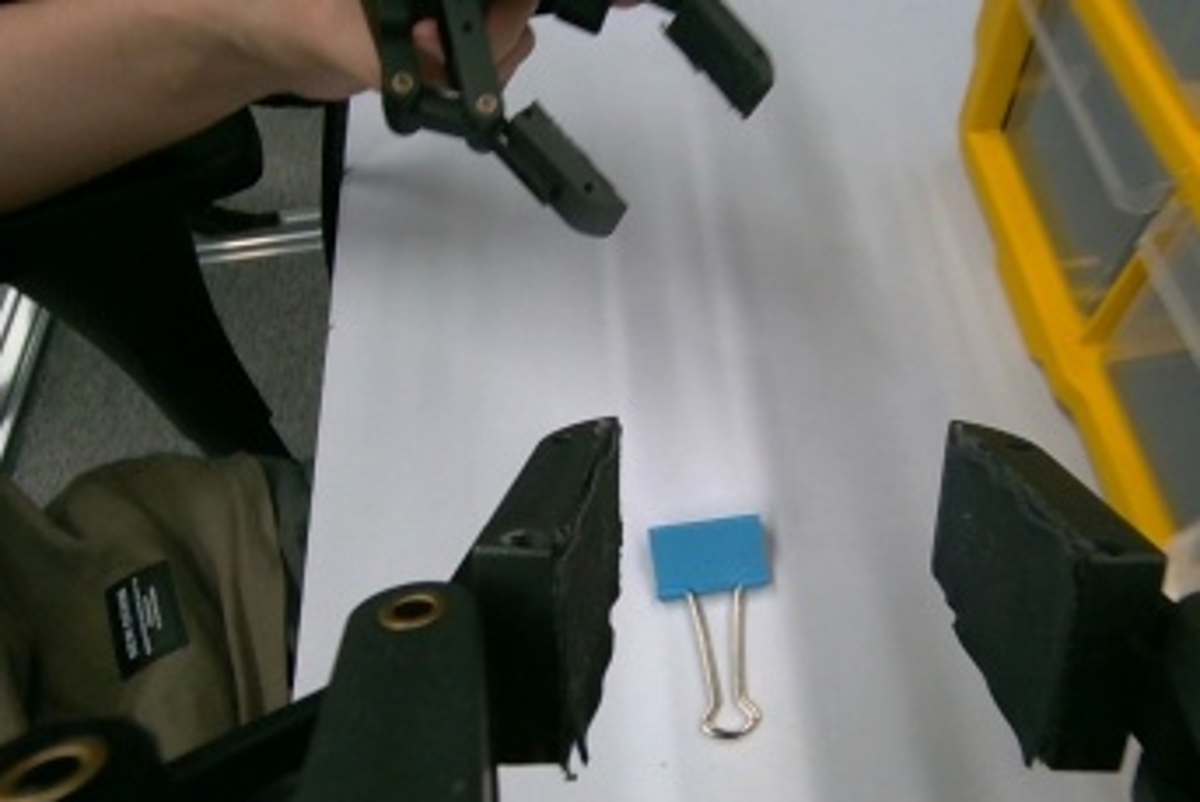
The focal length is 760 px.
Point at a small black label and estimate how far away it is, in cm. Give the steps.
Pixel: (148, 625)
Opposite edges: (112, 627), (180, 611)
Span in the image = √((180 − 112)² + (627 − 611)²) = 70 px
Actual span ≈ 3.0 cm
Depth = focal length × actual span / span in the image = 760 × 3.0 / 70 = 32.6 cm
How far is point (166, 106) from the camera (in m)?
0.30
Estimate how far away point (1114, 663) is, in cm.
7.1
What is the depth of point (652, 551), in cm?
27.8
